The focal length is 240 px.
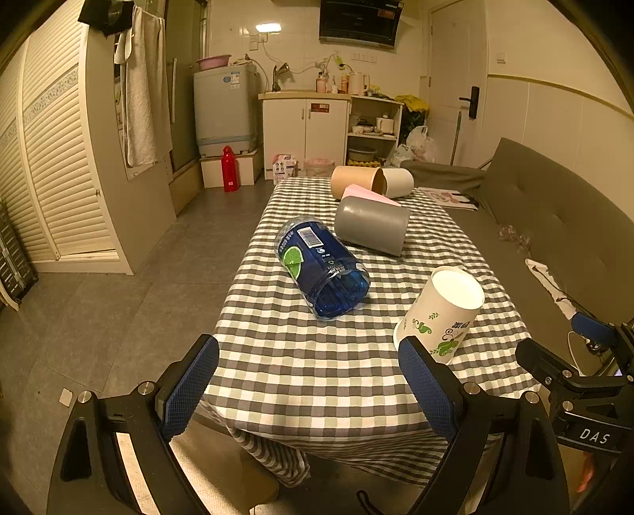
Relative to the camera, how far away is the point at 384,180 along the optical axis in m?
0.465

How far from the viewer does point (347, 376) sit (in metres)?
0.198

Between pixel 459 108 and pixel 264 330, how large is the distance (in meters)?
2.061

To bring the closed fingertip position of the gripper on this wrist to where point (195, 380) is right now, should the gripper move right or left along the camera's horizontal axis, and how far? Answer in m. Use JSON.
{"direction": "left", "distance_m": 0.043}

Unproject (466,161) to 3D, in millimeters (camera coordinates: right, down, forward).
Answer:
(1144, -786, 1342)

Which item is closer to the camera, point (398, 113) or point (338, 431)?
point (338, 431)

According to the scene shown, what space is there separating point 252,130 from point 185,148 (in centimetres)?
56.8

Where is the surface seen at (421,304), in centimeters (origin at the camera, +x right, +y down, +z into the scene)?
(9.5, 2.8, 18.6)

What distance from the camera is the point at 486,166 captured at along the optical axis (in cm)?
111.9

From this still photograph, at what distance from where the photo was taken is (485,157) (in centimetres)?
113.5

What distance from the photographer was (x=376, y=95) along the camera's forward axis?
1733 millimetres

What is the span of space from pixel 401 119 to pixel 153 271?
2.267 meters

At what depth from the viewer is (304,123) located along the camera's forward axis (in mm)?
1757

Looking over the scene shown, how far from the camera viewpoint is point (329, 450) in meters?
0.190

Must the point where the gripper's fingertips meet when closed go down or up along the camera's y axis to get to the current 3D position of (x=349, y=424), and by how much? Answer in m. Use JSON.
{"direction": "down", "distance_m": 0.086}

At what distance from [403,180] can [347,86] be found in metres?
1.889

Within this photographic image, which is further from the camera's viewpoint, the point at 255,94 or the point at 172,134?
the point at 255,94

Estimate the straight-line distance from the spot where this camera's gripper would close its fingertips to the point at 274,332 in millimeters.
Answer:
112

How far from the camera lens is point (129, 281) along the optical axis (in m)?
1.008

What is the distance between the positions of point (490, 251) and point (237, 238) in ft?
4.070

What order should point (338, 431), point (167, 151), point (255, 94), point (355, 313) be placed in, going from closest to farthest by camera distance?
point (338, 431) < point (355, 313) < point (167, 151) < point (255, 94)

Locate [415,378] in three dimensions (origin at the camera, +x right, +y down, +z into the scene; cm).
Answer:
(4.5, 4.4, 8.7)

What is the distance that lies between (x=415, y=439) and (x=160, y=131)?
1658 mm

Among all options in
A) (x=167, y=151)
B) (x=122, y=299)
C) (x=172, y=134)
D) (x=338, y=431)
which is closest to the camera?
(x=338, y=431)

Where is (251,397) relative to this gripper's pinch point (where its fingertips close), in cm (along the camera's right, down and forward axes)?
(-4.6, 7.0, 5.0)

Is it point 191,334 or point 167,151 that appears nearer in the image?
point 191,334

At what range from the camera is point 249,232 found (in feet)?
4.479
